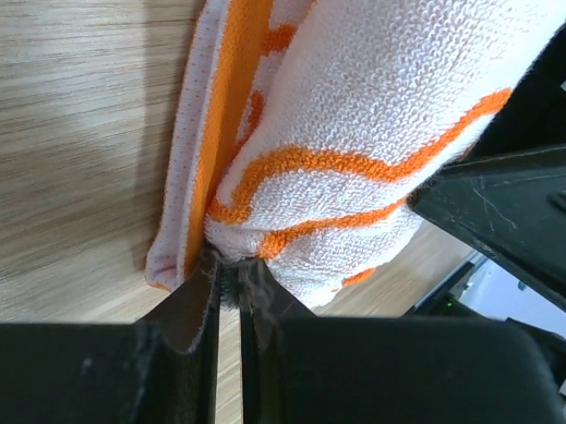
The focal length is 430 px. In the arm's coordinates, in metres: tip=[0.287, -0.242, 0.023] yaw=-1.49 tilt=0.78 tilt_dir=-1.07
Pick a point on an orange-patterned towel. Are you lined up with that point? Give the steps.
Orange-patterned towel: at (353, 60)
Spot straight below the gripper: (204, 230)
Offset right in the image ~ 0.009 m
Offset up in the image ~ 0.071 m
Image right, in the arm's axes = (cos(yaw), sin(yaw)) = (cos(-1.49), sin(-1.49)) = (0.081, -0.997)
Image up, in the arm's axes = (-sin(yaw), cos(yaw)) = (0.997, 0.081)
Move = offset right * image right + offset up * image up = 0.009 * (0.081, -0.997) + 0.071 * (0.997, 0.081) = (0.072, -0.003) m
Goal = tip + move = (0.287, -0.242) + (0.072, -0.003) = (0.359, -0.245) m
Length of the move = sqrt(0.072**2 + (-0.003)**2) = 0.072 m
Lined up (within 0.02 m)? 0.072 >= 0.02, so no
